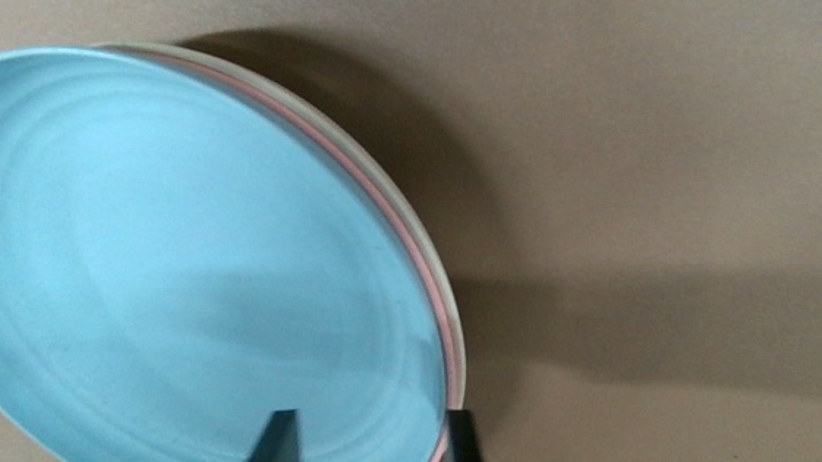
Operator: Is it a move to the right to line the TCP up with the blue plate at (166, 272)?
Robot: no
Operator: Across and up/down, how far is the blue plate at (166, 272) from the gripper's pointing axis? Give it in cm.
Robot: 7.6 centimeters left, 4.0 centimeters up
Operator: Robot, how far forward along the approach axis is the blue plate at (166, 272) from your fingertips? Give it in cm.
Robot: 4.4 centimeters
